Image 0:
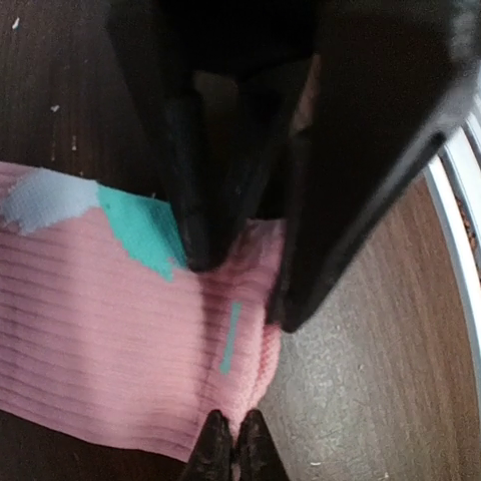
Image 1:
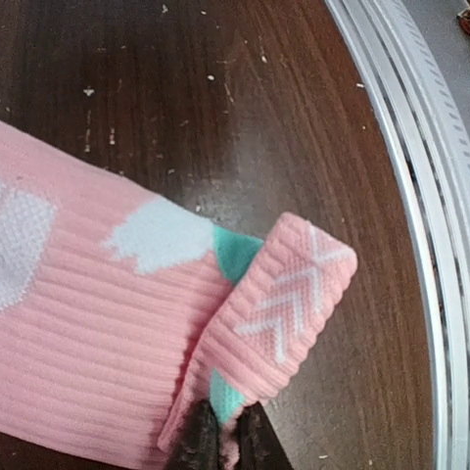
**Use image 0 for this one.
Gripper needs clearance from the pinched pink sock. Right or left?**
right

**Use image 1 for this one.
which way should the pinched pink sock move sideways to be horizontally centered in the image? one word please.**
right

